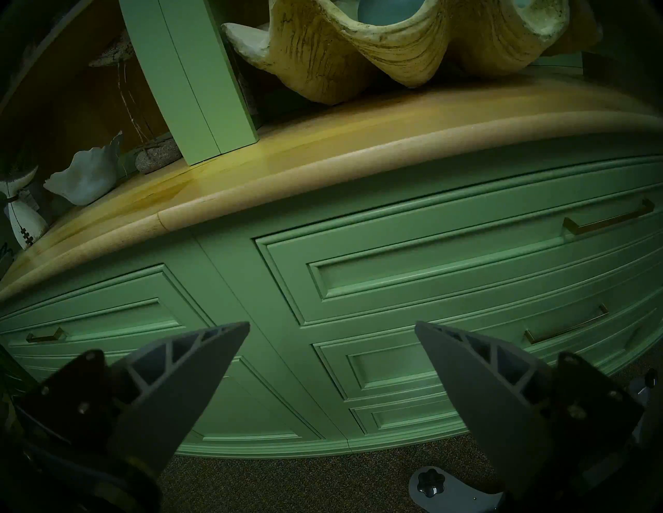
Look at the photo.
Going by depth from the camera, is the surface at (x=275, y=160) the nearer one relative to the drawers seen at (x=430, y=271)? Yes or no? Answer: yes
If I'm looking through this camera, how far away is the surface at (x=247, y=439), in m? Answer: ~0.622 m
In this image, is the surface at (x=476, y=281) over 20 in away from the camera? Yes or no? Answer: no
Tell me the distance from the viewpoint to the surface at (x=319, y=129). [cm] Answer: ~30.4 cm
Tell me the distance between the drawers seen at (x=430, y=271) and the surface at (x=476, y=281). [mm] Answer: ~67 mm
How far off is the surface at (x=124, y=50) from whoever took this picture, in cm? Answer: ~35.5 cm
